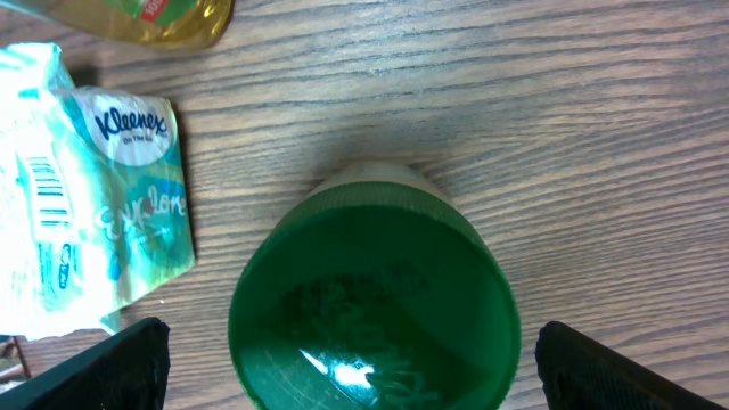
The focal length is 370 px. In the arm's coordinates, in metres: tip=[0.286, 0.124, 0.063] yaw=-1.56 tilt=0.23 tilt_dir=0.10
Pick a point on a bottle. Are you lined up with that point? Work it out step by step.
Bottle: pixel (157, 23)
Spot straight below the gripper: (360, 339)
Gap right in the image ≈ -0.066 m
Gap up in the image ≈ 0.087 m
Image right, in the arm's axes = (cos(yaw), sin(yaw)) = (cos(-1.56), sin(-1.56)) = (0.011, -1.000)
Image up, in the arm's axes = (-sin(yaw), cos(yaw)) = (1.000, 0.011)
Move = gap right × image right + gap up × image up = -0.066 × (0.011, -1.000) + 0.087 × (1.000, 0.011) = (0.086, 0.067) m
Goal = tip + move = (0.286, 0.124) + (0.086, 0.067) = (0.372, 0.191) m
Length of the move = √(0.086² + 0.067²) = 0.109 m
Lined up (within 0.02 m)? 0.109 ≥ 0.02, so no
